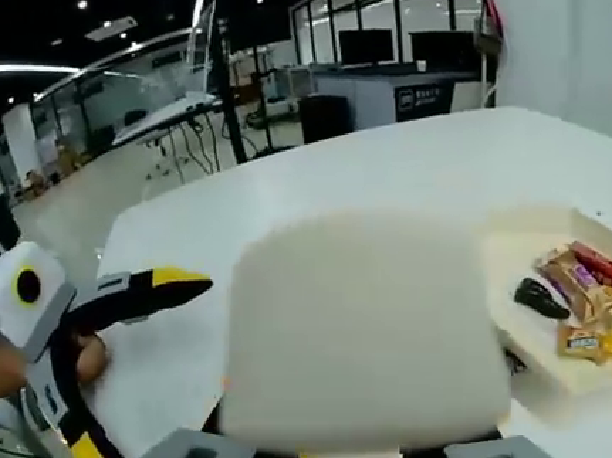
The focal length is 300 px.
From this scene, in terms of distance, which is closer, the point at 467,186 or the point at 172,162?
the point at 467,186

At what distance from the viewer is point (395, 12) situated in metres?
3.238

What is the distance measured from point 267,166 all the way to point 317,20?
5.810 m

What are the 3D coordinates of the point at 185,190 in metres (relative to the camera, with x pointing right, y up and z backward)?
(-0.224, 0.070, -0.520)

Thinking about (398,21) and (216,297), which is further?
(398,21)

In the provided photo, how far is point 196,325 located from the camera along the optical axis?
0.244 metres

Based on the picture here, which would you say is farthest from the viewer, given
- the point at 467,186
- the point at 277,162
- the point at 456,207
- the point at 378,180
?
the point at 277,162

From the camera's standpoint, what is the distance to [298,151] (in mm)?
580

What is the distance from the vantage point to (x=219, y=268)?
305 millimetres

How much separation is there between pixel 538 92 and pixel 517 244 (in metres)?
2.318

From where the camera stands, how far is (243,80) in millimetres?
4578

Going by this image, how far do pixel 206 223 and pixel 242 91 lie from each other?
499.0cm

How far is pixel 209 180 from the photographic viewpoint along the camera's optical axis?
20.90 inches

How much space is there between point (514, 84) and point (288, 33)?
6.195 ft

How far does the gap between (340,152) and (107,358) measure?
0.481 m

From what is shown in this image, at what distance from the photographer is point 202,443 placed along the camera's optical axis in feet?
0.182

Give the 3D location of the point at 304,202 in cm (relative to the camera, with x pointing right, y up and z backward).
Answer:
(-0.2, 3.5, -39.5)

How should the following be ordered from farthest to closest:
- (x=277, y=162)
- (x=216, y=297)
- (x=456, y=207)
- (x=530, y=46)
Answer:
(x=530, y=46), (x=277, y=162), (x=456, y=207), (x=216, y=297)

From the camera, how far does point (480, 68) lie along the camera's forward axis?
6.224 feet

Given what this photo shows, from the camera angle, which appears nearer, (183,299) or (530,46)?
(183,299)

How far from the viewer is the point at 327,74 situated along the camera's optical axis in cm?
249.6

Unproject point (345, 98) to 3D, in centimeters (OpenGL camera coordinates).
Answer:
(31.0, 109.9, -234.1)

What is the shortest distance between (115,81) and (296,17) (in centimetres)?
373.9
